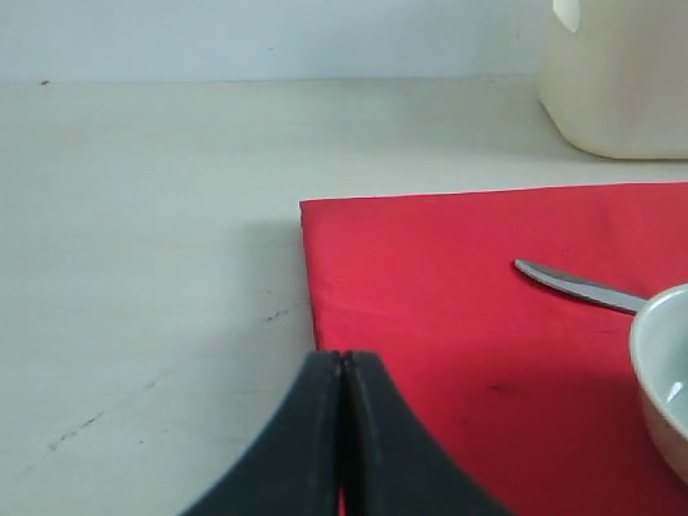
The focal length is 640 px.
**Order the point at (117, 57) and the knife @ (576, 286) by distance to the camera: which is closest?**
That's the knife @ (576, 286).

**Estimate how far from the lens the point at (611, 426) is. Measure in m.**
0.303 metres.

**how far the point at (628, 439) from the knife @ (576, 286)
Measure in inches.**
Roughly 3.8 inches.

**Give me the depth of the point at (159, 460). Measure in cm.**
I'd say 30.2 centimetres.

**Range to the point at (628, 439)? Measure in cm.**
29.8 centimetres.

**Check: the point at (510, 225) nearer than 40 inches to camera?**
yes

